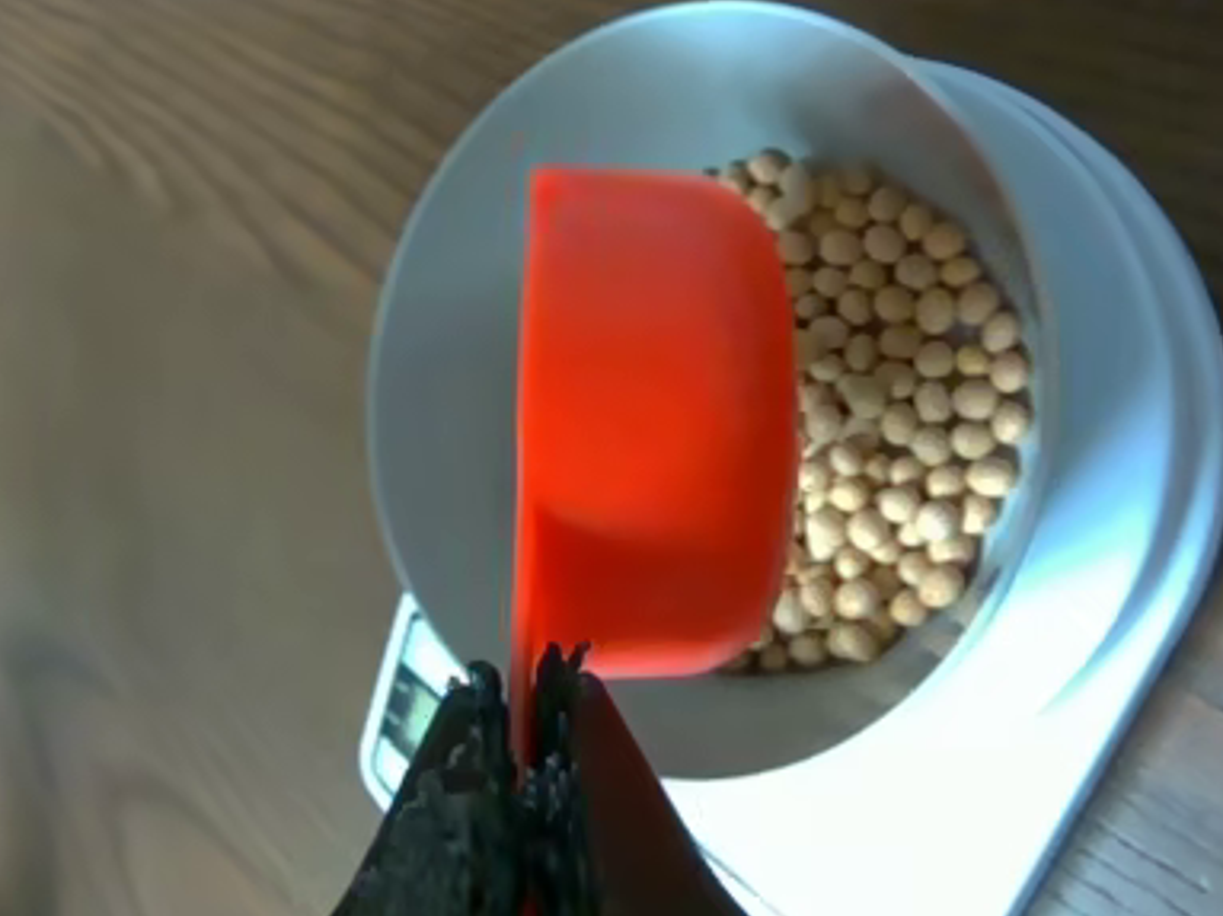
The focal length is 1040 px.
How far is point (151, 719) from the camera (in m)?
0.389
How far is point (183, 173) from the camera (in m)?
0.403
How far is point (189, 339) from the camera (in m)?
0.392
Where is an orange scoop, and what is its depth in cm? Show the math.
Position in the image: (656, 323)
Edge pixels: (651, 675), (663, 177)
Apparent size = √((663 − 651)² + (675 − 177)²) = 498 px
True size ≈ 5.3 cm
Depth = focal length × true size ÷ apparent size = 1040 × 5.3 ÷ 498 = 11.1 cm
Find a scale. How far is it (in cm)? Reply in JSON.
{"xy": [882, 888], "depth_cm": 19.0}
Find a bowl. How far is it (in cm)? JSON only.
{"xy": [707, 81], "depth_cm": 17.0}
